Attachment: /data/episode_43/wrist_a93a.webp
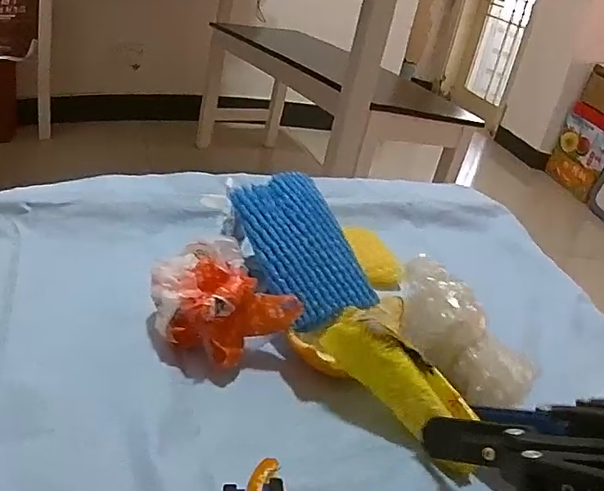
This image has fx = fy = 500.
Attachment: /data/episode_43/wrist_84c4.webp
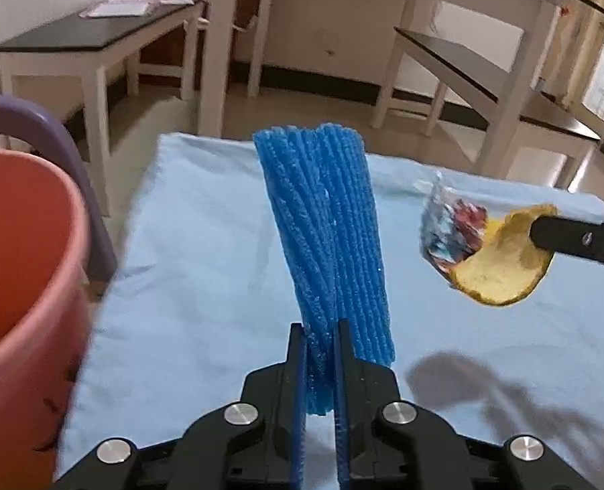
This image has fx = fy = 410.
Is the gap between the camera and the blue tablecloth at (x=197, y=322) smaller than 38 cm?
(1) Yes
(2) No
(1)
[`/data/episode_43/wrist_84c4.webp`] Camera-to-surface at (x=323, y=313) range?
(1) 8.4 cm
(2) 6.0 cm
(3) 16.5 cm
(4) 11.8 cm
(4)
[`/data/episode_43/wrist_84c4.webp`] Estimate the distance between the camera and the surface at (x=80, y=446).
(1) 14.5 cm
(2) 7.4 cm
(1)
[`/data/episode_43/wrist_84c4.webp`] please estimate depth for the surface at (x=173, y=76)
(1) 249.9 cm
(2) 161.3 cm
(2)
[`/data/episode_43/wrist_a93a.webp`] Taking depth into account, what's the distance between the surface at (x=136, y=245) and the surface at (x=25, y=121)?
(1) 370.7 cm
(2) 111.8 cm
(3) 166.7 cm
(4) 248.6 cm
(3)
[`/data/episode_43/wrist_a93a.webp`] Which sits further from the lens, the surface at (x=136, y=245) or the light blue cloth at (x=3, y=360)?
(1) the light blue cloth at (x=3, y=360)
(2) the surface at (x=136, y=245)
(2)
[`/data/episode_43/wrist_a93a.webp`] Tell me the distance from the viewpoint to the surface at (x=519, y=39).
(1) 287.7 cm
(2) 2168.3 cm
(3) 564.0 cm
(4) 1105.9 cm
(1)
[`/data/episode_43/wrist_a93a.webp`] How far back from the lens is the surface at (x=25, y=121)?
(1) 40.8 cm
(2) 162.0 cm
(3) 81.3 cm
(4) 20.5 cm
(2)
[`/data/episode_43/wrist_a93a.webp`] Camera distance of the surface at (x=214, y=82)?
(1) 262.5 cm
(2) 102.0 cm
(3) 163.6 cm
(3)
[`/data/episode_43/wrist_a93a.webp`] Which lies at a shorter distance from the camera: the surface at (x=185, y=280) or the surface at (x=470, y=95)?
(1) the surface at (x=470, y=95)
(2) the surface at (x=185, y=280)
(2)
